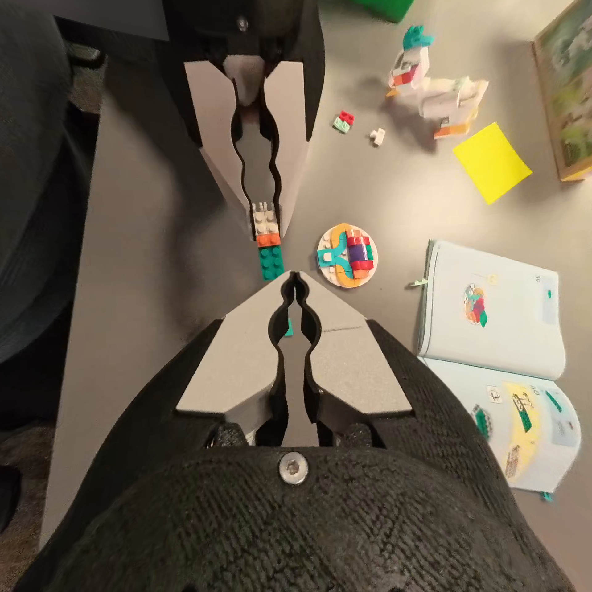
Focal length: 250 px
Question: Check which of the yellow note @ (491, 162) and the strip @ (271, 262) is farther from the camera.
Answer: The yellow note is the farther one.

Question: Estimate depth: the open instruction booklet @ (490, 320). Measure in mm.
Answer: Its depth is about 268 mm.

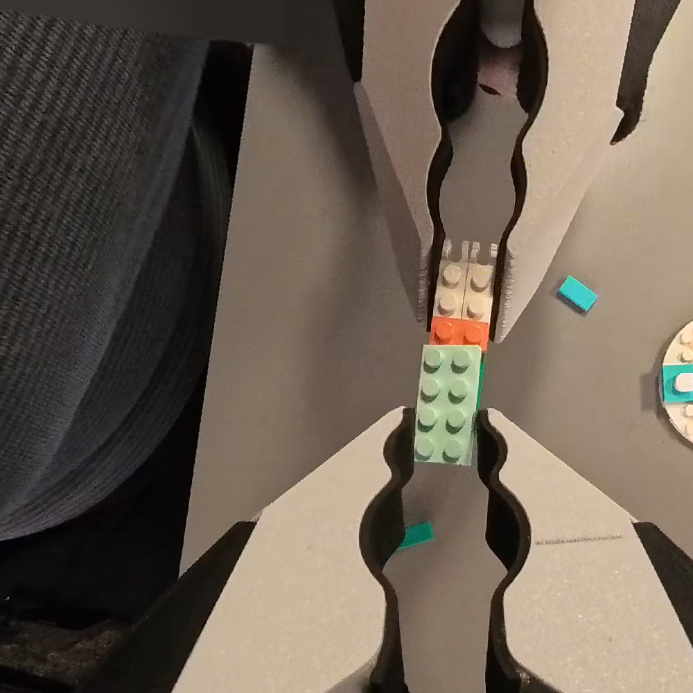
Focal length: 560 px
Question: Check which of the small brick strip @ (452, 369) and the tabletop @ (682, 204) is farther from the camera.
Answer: The tabletop is the farther one.

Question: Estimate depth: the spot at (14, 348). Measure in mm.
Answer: Its depth is about 194 mm.

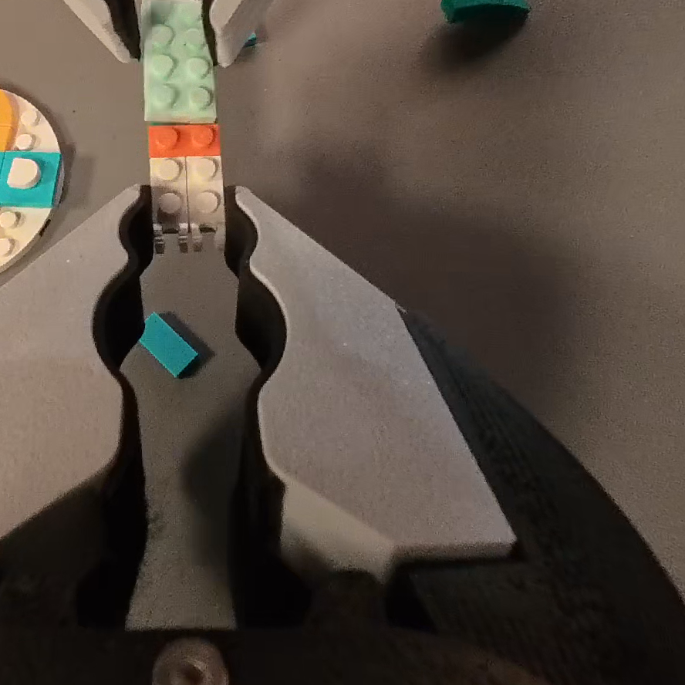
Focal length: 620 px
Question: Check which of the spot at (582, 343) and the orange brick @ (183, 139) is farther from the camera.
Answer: The spot at (582, 343) is the farther one.

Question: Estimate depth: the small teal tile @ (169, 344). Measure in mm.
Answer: Its depth is about 148 mm.

